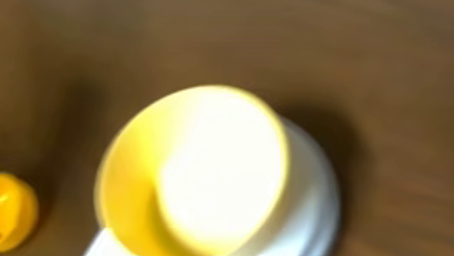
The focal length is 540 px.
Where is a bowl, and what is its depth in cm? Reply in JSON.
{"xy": [194, 169], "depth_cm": 36.8}
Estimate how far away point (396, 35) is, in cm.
40.6
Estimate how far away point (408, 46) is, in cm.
39.8
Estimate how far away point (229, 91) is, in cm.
33.0
